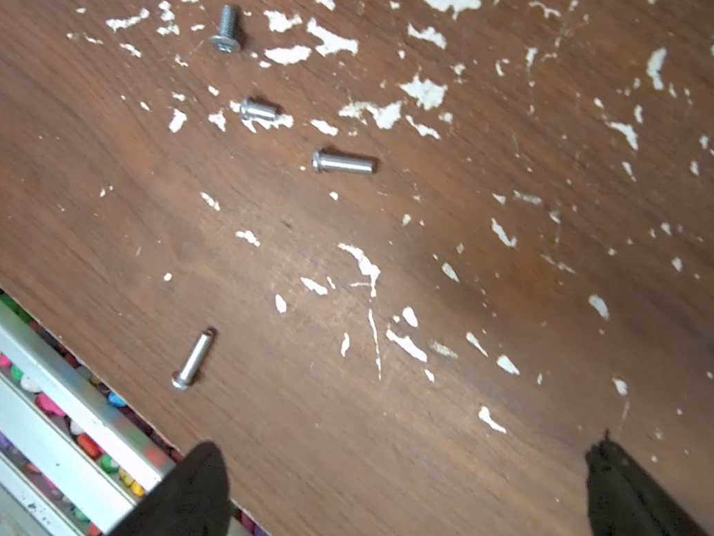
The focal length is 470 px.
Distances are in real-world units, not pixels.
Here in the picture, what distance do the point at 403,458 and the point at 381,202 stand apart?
0.093m

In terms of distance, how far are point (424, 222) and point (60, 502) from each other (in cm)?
21.0

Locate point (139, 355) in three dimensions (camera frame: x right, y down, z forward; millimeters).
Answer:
(-92, 33, 218)

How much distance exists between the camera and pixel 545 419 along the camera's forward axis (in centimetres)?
17.2

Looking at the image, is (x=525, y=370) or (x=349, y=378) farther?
(x=349, y=378)

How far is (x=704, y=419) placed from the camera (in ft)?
0.514

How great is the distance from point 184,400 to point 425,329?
0.109 meters

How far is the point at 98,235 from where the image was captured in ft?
0.706

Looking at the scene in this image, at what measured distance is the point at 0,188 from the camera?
0.742 feet

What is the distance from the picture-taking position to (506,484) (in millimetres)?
180

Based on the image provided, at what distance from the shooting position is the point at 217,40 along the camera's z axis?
0.578 feet

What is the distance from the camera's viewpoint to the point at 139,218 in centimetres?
20.8

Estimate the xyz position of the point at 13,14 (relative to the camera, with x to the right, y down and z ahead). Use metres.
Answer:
(-0.151, -0.106, 0.211)

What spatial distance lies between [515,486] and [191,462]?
5.14 inches

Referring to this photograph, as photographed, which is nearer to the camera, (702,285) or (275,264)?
(702,285)

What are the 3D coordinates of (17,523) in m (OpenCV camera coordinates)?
(-0.152, 0.106, 0.244)

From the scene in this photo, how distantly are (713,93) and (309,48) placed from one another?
14.4 centimetres

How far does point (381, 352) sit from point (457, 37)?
0.375ft

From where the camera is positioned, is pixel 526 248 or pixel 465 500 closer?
pixel 526 248

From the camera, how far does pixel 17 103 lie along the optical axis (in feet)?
0.713

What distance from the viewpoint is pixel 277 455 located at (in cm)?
20.6
